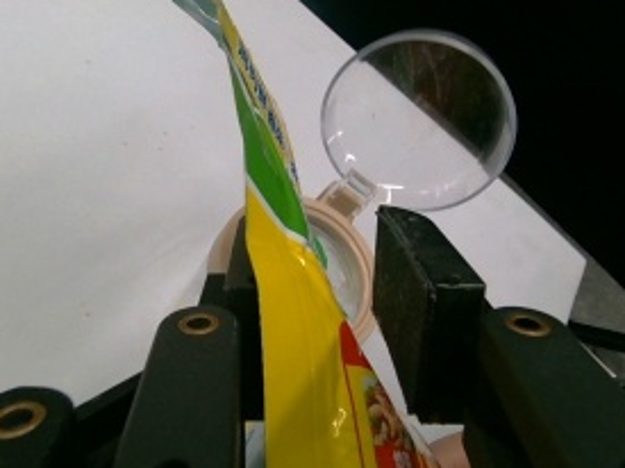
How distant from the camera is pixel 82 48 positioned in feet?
1.088

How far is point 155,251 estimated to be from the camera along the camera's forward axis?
0.288 m

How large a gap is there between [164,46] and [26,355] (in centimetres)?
24.2

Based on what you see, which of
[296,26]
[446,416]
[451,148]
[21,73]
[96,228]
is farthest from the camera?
[296,26]

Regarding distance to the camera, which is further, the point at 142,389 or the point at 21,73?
the point at 21,73

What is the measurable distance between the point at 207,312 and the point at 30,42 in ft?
1.070

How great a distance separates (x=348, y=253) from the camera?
0.786ft

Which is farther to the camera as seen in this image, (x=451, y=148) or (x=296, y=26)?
(x=296, y=26)

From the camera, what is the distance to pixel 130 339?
0.259 m

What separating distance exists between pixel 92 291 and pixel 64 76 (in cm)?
15.2

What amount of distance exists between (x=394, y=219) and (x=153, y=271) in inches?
8.30

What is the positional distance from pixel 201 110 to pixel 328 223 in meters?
0.167

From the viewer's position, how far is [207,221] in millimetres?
314

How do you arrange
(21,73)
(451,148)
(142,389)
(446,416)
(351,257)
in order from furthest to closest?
(21,73) → (351,257) → (451,148) → (446,416) → (142,389)

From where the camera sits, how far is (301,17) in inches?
18.02

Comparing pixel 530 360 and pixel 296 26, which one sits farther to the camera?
pixel 296 26

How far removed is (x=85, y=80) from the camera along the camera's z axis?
0.321 m

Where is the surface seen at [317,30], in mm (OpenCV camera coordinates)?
(4, -188, 459)

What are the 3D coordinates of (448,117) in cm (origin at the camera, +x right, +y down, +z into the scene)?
(5.7, -4.9, 21.3)

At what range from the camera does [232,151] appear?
0.349 m

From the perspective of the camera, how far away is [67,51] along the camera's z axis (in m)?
0.325

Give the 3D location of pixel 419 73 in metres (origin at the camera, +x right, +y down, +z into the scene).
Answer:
(0.043, -0.065, 0.204)

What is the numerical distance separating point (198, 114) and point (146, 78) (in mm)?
45
